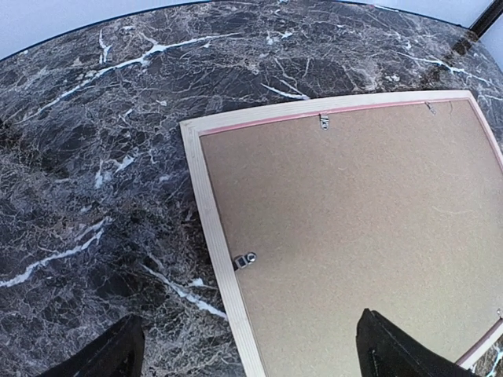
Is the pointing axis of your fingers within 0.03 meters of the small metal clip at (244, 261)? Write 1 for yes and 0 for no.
0
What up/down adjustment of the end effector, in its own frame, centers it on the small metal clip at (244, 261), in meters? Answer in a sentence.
The up/down offset of the small metal clip at (244, 261) from the tool axis, in the end effector's frame, is 0.045 meters down.
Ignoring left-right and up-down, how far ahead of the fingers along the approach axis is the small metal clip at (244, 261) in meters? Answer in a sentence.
Along the gripper's pointing direction, the small metal clip at (244, 261) lies ahead of the fingertips by 0.100 meters.
